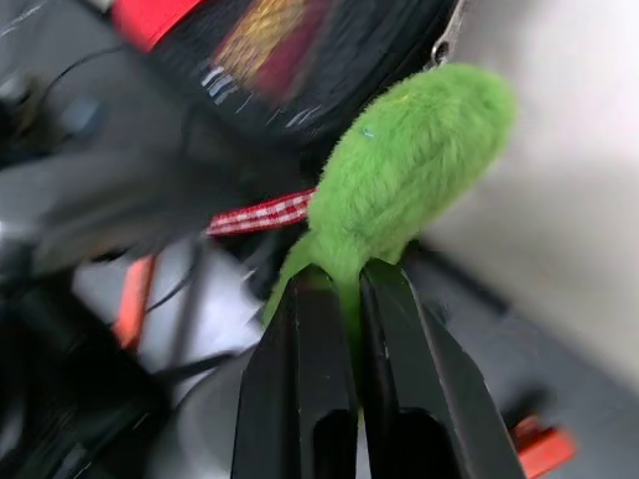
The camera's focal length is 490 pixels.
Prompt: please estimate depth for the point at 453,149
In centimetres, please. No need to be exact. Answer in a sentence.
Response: The point at 453,149 appears at a camera distance of 8 cm.

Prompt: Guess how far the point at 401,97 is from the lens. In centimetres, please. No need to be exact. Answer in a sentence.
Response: The range from the camera to the point at 401,97 is 9 cm.

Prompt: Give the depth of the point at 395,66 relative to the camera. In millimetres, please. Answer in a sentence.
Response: Relative to the camera, the point at 395,66 sits at a depth of 172 mm.

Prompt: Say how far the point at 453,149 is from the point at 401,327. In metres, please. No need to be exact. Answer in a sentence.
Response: The segment joining the point at 453,149 and the point at 401,327 has a length of 0.03 m.

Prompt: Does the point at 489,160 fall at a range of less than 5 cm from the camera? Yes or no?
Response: no

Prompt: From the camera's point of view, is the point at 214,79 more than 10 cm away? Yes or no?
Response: yes

